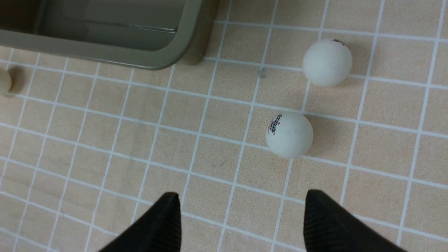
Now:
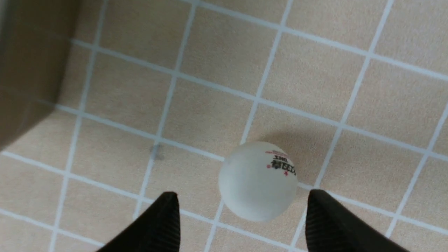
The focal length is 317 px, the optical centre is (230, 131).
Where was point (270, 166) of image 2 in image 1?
[332, 41]
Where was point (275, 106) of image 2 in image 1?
[332, 32]
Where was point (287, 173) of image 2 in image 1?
[343, 45]
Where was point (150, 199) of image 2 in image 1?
[259, 103]
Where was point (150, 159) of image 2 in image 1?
[258, 78]
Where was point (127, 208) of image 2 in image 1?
[244, 111]
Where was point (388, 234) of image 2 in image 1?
[427, 98]
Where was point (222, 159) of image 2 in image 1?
[303, 69]
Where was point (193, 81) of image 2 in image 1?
[281, 28]
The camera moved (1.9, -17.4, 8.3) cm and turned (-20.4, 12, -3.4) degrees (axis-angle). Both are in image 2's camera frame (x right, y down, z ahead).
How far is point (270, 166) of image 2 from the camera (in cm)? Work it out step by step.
Same point in image 1: (332, 41)
Lens distortion: small
Without the rotation = (332, 41) rotated by (20.4, -12, 3.4) degrees = (283, -87)
Disparity in y = -87 − 166 = -253 px
Pixels from centre = -87 − 131 = -218 px
Depth = (focal length × move down − pixels from centre × move ahead) / disparity = (317 × (-17.4) − (-218) × 8.3) / (-253) = (-5515.8 − (-1809.4)) / (-253) = -3706.4 / (-253) = 14.6 cm
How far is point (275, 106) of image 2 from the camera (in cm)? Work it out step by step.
Same point in image 1: (332, 32)
Lens distortion: small
Without the rotation = (332, 32) rotated by (20.4, -12, 3.4) degrees = (284, -99)
Disparity in y = -99 − 106 = -205 px
Pixels from centre = -99 − 131 = -230 px
Depth = (focal length × move down − pixels from centre × move ahead) / disparity = (317 × (-17.4) − (-230) × 8.3) / (-205) = (-5515.8 − (-1909)) / (-205) = -3606.8 / (-205) = 17.6 cm
